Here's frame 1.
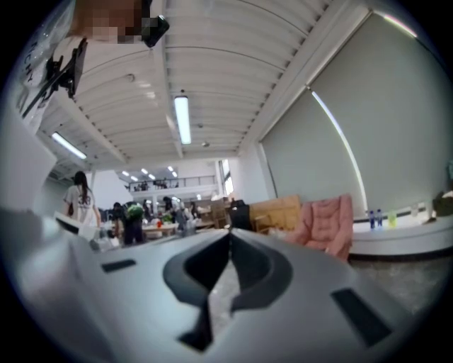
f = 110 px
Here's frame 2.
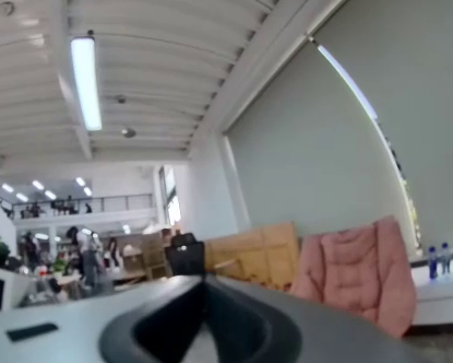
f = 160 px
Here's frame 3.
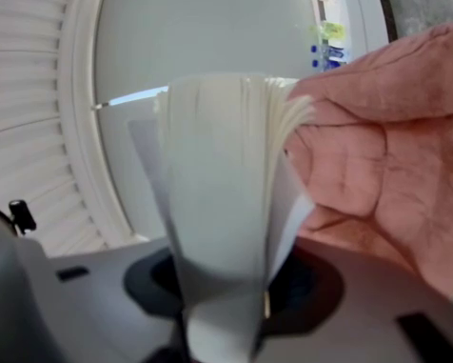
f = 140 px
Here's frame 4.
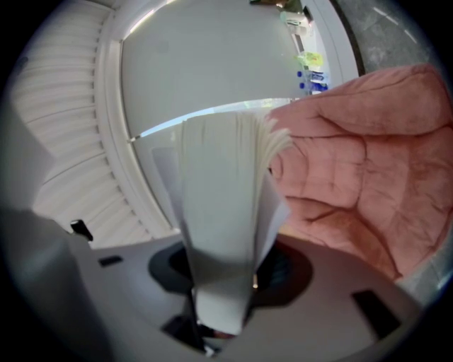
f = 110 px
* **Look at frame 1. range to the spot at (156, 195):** 11 ft
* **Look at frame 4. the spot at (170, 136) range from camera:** 3 ft
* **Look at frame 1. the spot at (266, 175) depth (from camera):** 8 ft
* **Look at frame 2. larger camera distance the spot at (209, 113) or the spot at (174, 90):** The spot at (209, 113)
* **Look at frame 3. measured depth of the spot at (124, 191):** 5 ft
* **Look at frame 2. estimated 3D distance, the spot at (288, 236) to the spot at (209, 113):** 7 ft
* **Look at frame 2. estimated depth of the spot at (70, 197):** 9 ft
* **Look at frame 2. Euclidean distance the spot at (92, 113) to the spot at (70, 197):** 8 ft
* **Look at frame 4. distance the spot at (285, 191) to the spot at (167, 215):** 6 ft
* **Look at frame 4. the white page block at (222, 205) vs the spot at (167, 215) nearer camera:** The white page block at (222, 205)
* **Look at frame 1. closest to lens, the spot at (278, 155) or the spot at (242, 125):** The spot at (278, 155)
